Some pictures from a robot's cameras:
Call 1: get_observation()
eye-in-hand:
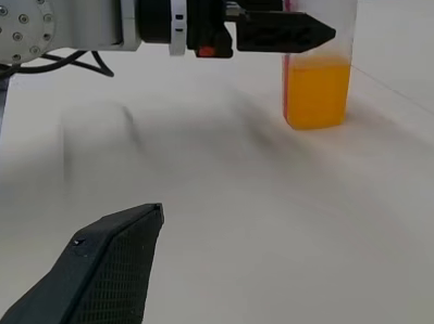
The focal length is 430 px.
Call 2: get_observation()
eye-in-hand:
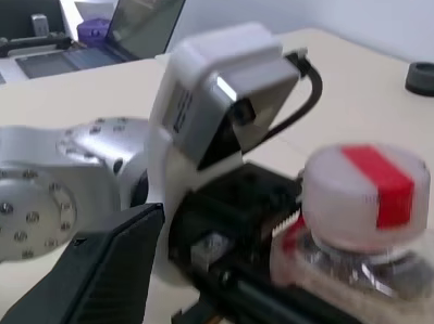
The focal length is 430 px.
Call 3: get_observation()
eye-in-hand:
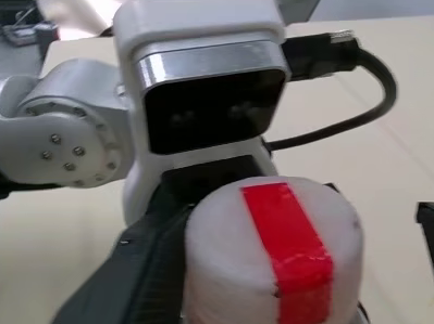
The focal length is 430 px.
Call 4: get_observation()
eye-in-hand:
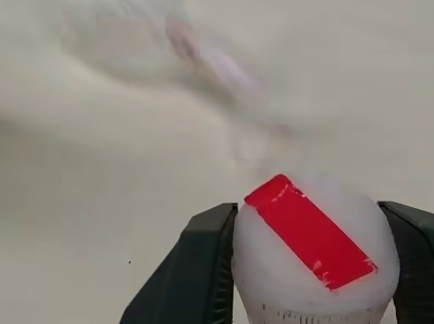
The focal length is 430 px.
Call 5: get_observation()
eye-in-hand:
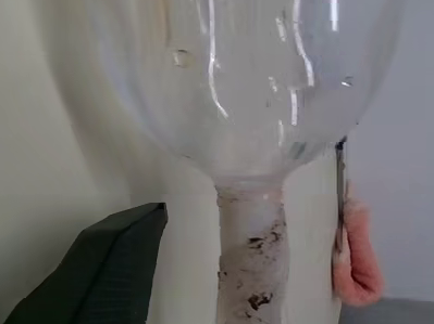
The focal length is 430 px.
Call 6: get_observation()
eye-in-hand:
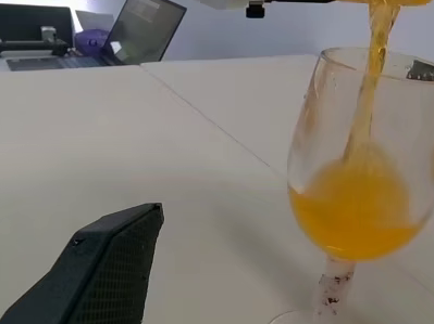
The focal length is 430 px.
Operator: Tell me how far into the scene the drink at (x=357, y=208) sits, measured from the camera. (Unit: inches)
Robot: 7
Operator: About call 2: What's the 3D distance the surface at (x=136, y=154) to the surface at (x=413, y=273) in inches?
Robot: 6
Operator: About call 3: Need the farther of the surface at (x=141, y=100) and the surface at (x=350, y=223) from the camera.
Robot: surface at (x=141, y=100)
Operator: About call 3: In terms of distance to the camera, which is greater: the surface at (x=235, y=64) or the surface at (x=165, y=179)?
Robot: surface at (x=165, y=179)
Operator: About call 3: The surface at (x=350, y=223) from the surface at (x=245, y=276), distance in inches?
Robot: 1
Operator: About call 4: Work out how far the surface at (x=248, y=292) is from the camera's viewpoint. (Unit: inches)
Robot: 3
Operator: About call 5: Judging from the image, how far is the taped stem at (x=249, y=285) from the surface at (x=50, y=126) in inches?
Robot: 2
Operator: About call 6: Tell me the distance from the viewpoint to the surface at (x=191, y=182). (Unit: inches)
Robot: 16
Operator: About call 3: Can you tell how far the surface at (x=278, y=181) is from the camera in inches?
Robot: 4
